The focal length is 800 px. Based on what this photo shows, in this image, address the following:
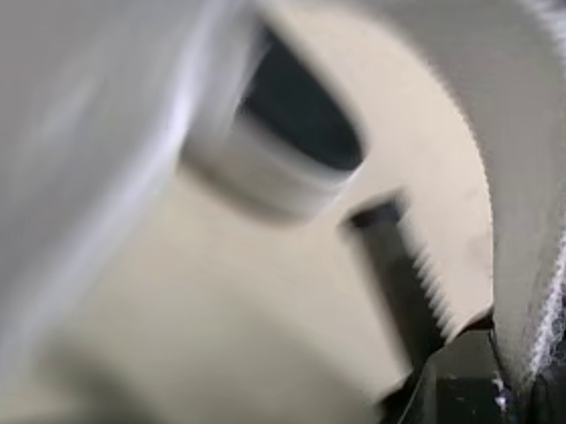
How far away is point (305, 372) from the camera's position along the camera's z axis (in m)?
0.252

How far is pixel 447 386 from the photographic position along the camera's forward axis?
7.2cm

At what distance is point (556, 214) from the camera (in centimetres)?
7.4

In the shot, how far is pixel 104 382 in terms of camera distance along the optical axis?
7.73 inches

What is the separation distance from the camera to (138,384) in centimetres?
20.4

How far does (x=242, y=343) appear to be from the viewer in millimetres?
241

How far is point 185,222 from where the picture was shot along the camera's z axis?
264mm

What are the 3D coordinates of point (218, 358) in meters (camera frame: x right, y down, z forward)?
(-0.018, 0.042, 0.230)

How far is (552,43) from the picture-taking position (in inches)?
2.80

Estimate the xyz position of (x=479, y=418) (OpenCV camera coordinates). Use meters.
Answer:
(0.017, 0.018, 0.067)

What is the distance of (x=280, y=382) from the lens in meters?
0.241
